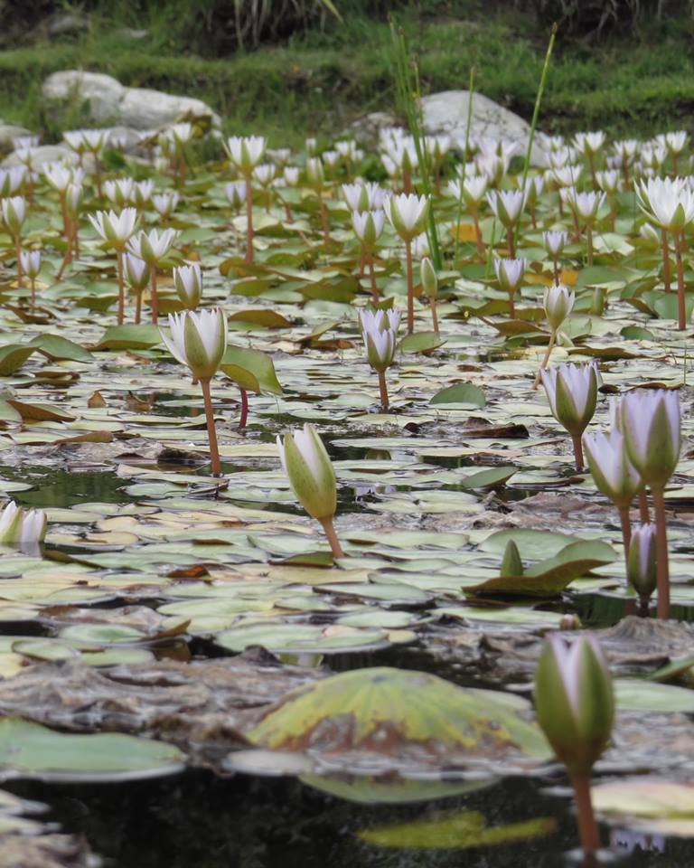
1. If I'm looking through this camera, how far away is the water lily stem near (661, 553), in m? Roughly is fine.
About 1.4 m
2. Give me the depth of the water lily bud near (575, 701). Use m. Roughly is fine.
About 1.0 m
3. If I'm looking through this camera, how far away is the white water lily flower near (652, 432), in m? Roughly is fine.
About 1.3 m
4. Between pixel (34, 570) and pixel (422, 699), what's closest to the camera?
Pixel (422, 699)
